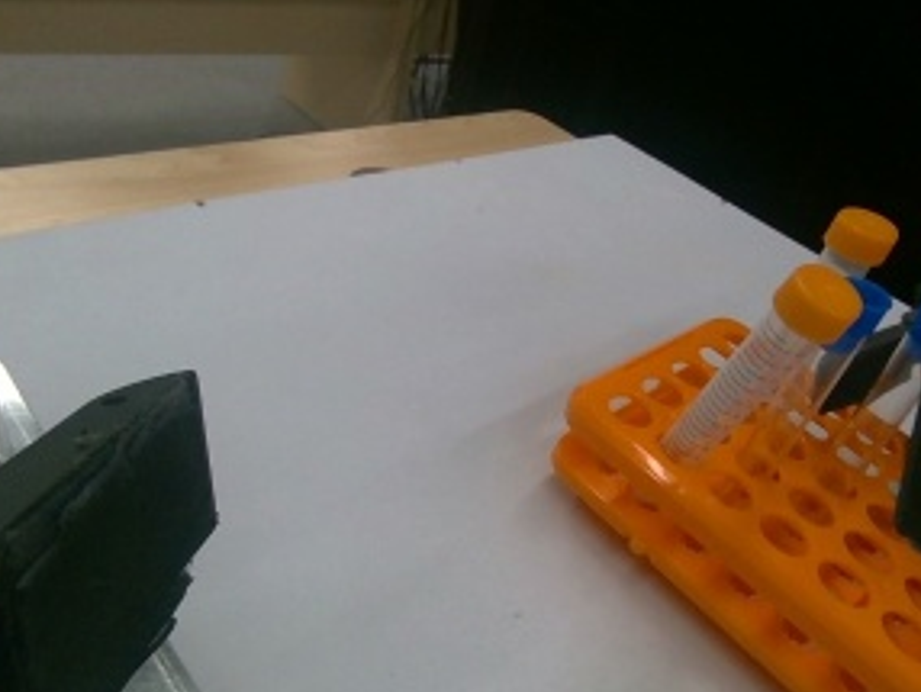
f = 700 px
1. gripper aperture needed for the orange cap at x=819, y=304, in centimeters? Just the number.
1.9
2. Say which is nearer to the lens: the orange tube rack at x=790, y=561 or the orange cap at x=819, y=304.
orange cap
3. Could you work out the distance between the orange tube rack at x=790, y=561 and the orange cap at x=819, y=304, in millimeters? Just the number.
87
